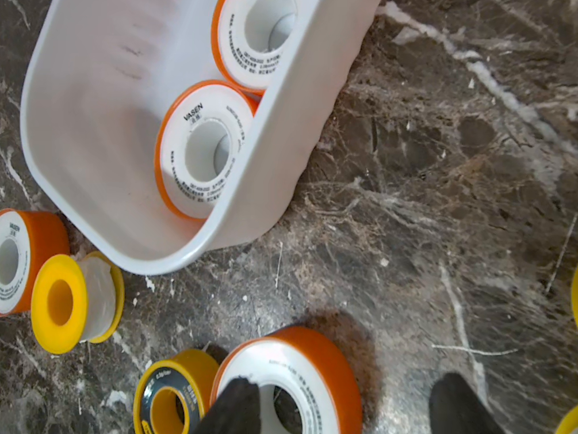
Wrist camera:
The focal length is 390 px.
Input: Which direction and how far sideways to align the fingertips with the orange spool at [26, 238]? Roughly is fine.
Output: 9 in to the left.
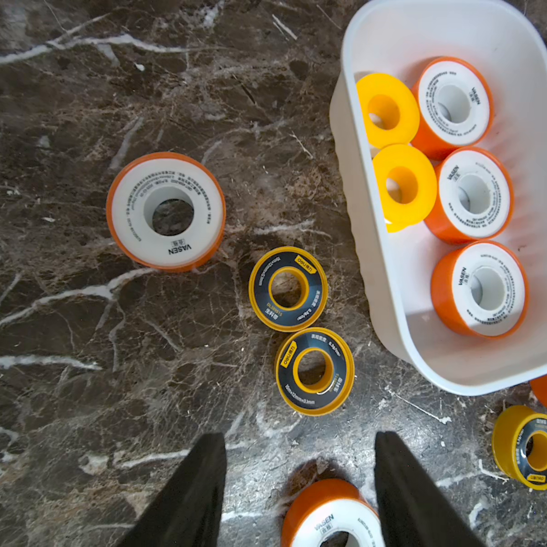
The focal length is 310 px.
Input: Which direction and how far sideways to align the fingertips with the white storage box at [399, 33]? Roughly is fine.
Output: 3 in to the right.
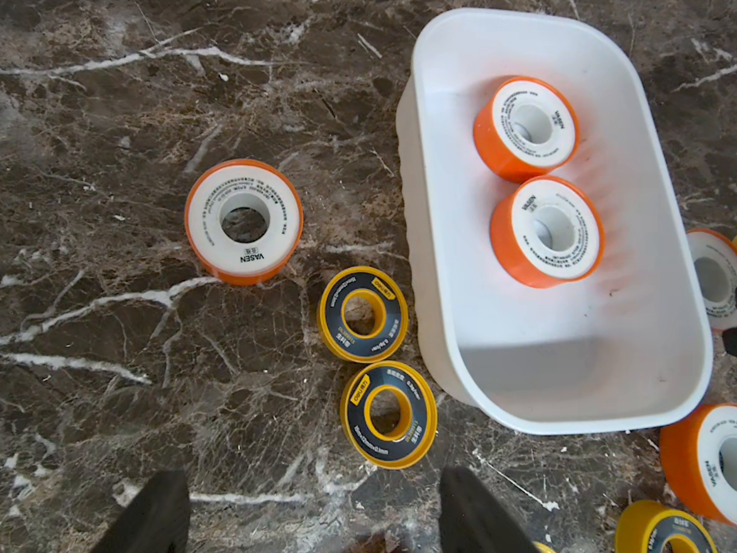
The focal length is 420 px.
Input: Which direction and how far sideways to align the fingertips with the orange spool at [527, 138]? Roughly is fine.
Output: 6 in to the right.
